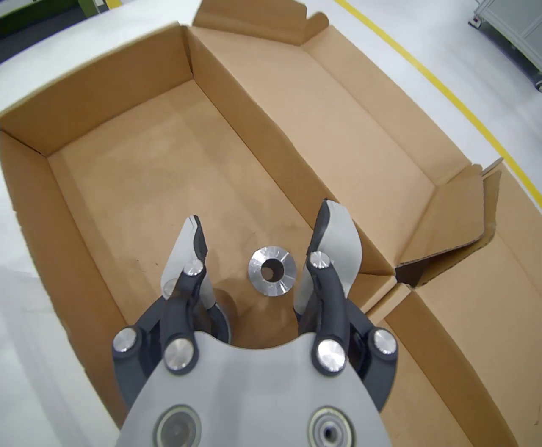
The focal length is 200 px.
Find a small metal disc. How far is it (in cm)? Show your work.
Pixel: (275, 261)
Opposite edges: (272, 246), (272, 296)
Span in the image = 296 − 246 = 50 px
Real span ≈ 4.6 cm
Depth = focal length × real span ÷ span in the image = 200 × 4.6 ÷ 50 = 18.4 cm
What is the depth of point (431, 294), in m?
0.143
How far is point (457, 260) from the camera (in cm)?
12.4
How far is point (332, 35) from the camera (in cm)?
30.5
